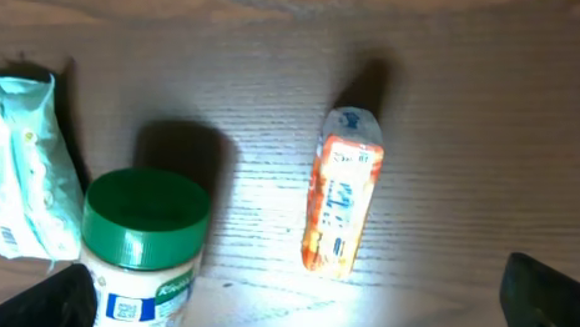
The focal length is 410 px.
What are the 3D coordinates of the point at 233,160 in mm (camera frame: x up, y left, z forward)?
(2, 34, 245)

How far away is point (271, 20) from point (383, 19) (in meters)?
0.06

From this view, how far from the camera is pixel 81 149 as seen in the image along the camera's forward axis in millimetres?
256

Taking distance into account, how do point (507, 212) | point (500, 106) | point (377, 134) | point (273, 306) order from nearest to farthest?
point (377, 134)
point (500, 106)
point (507, 212)
point (273, 306)

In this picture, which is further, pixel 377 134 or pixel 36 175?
pixel 36 175

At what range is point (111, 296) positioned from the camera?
0.21 meters

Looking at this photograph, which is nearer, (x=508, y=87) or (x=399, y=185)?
(x=508, y=87)

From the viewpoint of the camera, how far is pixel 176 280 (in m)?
0.22

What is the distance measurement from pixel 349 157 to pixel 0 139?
8.09 inches

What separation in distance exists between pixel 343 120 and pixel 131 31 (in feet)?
0.42

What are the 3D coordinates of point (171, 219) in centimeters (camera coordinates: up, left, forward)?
(-2.8, 6.1, 20.9)

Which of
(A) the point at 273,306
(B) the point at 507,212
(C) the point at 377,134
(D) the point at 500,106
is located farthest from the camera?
(A) the point at 273,306

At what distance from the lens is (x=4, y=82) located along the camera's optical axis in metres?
0.23

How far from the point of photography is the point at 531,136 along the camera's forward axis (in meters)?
0.22

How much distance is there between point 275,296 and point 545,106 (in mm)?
200

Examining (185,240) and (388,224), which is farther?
(388,224)

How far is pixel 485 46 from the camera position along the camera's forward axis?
20.3 centimetres

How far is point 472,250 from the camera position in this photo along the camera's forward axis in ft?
0.81

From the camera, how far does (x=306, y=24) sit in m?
0.21

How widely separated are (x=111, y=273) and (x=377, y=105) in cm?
16.3

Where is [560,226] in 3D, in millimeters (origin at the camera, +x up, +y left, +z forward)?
(-36, -156, 234)

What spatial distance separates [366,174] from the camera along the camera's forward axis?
179 millimetres

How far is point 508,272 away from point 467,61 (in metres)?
0.14
